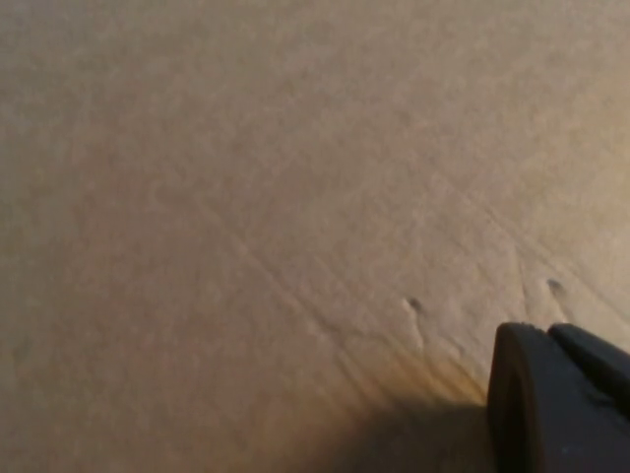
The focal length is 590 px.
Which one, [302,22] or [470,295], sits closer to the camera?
[470,295]

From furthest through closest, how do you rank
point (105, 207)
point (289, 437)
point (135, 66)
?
1. point (135, 66)
2. point (105, 207)
3. point (289, 437)

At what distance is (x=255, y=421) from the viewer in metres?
0.116

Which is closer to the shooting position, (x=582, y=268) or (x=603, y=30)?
(x=582, y=268)

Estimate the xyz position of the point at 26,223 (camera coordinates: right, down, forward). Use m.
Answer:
(-0.061, -0.004, 0.131)

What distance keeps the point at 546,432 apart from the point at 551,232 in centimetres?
9.6

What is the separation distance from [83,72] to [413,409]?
121mm

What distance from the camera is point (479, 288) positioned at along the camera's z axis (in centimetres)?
14.6

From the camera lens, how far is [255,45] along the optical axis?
0.183m

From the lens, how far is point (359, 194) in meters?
0.156

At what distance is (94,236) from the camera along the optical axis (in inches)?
5.21

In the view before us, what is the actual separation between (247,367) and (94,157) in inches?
2.55

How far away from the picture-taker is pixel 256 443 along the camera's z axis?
11.3cm

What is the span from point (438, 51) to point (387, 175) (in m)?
0.064

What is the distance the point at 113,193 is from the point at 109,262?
0.063 feet

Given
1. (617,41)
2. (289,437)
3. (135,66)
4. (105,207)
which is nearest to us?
(289,437)

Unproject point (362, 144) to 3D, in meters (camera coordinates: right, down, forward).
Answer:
(0.015, -0.028, 0.167)

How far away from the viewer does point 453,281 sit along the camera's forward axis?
0.146 metres

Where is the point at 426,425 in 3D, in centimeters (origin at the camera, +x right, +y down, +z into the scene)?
(2.4, 3.7, 12.2)

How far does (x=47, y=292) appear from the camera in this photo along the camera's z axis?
12.3cm

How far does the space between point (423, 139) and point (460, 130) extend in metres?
0.014

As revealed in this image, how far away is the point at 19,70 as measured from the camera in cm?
15.7

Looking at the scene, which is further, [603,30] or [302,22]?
[603,30]
